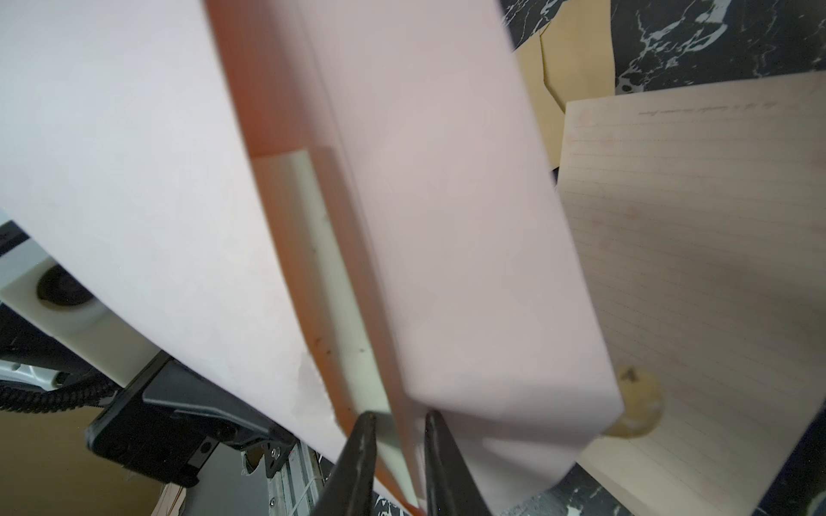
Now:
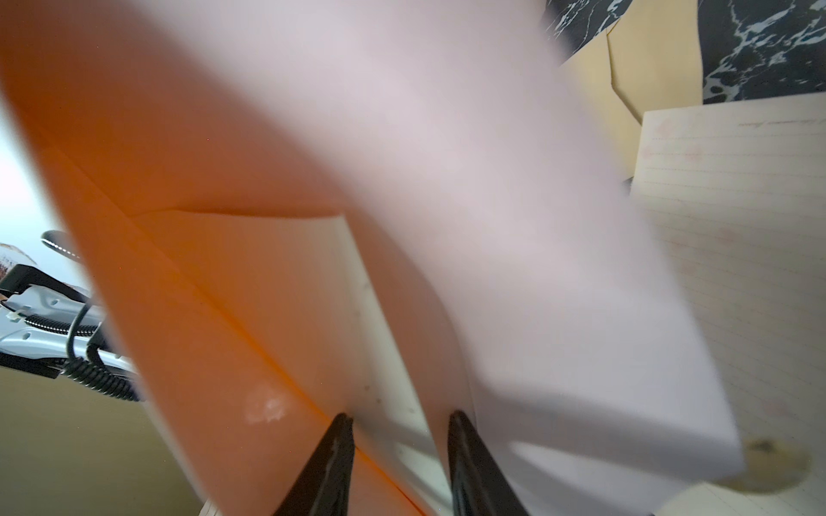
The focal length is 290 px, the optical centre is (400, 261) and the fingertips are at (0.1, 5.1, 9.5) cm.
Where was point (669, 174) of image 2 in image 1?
[588, 159]
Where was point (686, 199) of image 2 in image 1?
[602, 181]
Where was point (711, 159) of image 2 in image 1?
[619, 145]
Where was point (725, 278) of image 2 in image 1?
[632, 250]
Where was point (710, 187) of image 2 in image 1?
[620, 170]
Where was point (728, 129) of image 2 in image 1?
[631, 118]
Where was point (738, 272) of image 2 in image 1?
[641, 244]
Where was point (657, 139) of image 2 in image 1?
[577, 127]
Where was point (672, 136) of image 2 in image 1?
[589, 124]
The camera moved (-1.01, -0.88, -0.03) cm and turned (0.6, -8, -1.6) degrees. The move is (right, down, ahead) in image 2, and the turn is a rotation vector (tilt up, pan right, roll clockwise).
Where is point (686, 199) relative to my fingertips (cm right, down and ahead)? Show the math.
Match in image 1: (602, 181)
Lens distortion: small, but non-square pixels can throw off triangulation
Depth by eye ≈ 16.8 cm
Right of the camera ≈ 16.7 cm
Down from the camera ≈ -3.4 cm
Offset = (right, down, depth) − fingertips = (16.7, -3.4, 16.8) − (0.1, 5.1, 9.5) = (16.6, -8.5, 7.3) cm
Is that point where the fingertips would close? no
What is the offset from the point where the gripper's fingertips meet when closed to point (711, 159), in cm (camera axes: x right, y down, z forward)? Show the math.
Match in image 1: (619, 145)
Lens distortion: small
With the camera's turn undone = (619, 145) rotated by (-0.6, 8, 1.6) degrees = (693, 141)
Parallax in x = 693 − 711 = -18 px
Pixels from centre = 693 − 400 = 293 px
Depth = (focal length × move right − pixels from centre × move ahead) ÷ parallax = (290 × (-1.01) − 293 × (-0.03)) ÷ (-18) = (-292.9 − (-8.79)) ÷ (-18) = -284.11 ÷ (-18) = 15.8 cm
Right of the camera ≈ 17.0 cm
Down from the camera ≈ -5.2 cm
Offset = (right, down, depth) − fingertips = (17.0, -5.2, 15.8) − (0.1, 5.1, 9.5) = (16.9, -10.3, 6.3) cm
Is that point where the fingertips would close? no
